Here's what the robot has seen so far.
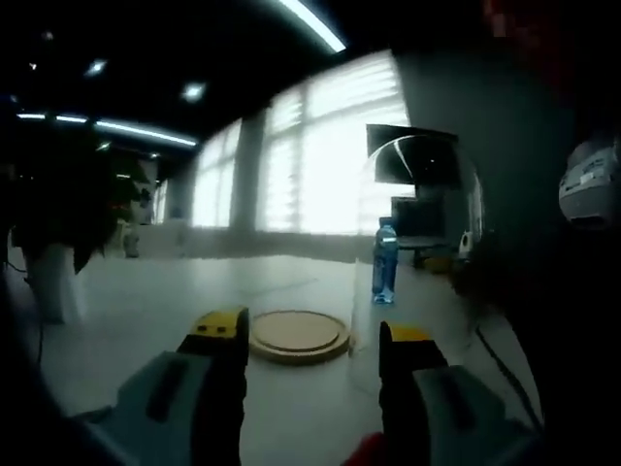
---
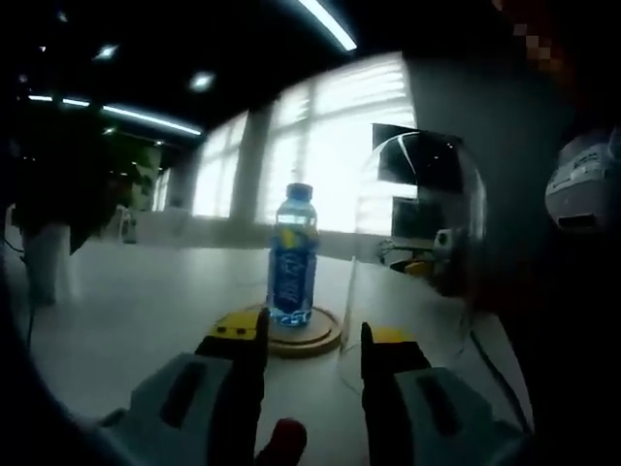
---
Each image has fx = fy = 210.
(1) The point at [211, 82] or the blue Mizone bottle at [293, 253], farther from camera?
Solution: The point at [211, 82] is more distant.
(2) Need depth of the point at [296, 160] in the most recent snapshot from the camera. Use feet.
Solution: About 6.9 feet from the camera.
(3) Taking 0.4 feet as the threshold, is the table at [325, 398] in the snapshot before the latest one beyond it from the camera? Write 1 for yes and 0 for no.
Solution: 1
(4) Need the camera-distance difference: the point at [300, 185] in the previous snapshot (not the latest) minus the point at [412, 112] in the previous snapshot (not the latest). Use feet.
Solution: About 2.3 feet.
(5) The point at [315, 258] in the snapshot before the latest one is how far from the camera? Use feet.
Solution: The depth is 6.1 feet.
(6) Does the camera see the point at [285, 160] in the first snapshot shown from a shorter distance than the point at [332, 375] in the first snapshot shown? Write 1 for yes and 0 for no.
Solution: 0
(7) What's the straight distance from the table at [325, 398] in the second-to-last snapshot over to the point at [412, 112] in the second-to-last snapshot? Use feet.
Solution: About 5.9 feet.
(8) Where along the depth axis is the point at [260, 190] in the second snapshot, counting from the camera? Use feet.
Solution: Depth: 8.0 feet.
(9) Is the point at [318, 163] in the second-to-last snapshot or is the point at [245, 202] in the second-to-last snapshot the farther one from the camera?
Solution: The point at [245, 202] in the second-to-last snapshot is the farther one.
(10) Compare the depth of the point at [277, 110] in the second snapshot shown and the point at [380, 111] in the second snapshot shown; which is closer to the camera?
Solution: The nearer one is the point at [380, 111] in the second snapshot shown.
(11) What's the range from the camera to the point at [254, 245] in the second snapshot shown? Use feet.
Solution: 7.9 feet.
